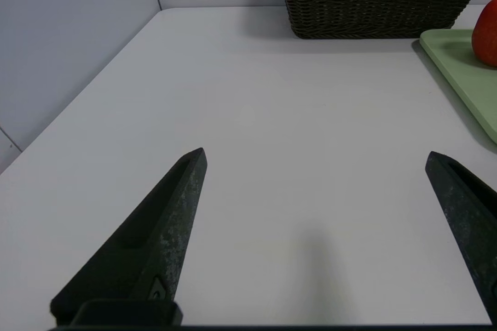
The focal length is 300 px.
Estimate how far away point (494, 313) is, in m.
0.08
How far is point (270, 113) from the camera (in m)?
0.30
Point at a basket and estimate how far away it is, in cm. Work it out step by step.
Pixel: (324, 19)
Opposite edges: (289, 19), (455, 19)
Apparent span = 455 - 289 = 166 px
True span ~ 23.7 cm
Distance = focal length * true span / apparent span = 300 * 23.7 / 166 = 42.8 cm
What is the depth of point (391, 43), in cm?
42.0
